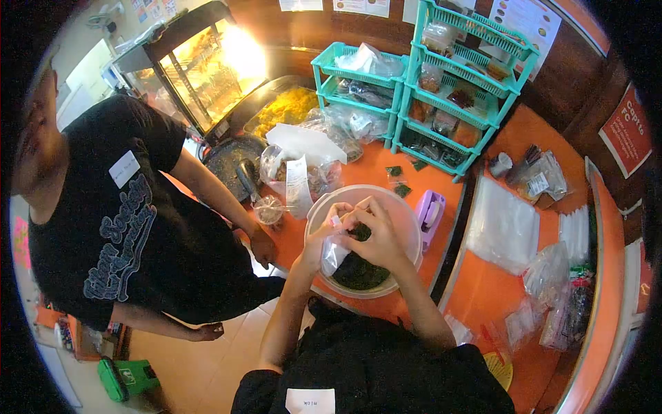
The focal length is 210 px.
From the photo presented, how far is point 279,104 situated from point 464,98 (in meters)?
0.777

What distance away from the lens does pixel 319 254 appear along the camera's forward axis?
1.235 feet

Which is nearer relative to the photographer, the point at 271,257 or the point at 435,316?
the point at 435,316

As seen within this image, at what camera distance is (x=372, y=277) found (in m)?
0.589

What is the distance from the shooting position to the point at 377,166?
0.774 meters

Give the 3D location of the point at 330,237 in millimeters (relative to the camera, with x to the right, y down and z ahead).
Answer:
(-9, 43, 384)

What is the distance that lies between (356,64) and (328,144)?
1.013 feet

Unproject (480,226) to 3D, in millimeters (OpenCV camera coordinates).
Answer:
(436, 35, 528)

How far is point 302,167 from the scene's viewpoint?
631mm

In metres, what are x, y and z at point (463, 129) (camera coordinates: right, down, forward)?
(0.432, -0.287, 0.577)

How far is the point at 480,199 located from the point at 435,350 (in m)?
0.486

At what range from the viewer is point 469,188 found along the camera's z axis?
2.345ft

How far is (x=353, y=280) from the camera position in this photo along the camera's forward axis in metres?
0.600

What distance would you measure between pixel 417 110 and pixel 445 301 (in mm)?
654

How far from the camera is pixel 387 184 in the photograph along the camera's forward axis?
74.2cm

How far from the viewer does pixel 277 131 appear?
2.057ft

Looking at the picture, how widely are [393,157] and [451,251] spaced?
1.369 ft

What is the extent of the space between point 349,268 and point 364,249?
27.0 centimetres

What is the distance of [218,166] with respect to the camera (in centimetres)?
78.6
